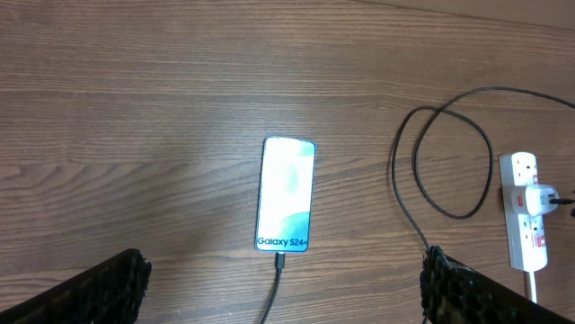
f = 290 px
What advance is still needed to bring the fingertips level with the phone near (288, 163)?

The phone: 30.2 centimetres.

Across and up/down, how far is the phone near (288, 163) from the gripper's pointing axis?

Move the gripper 0.1 centimetres to the right and 11.2 centimetres down.

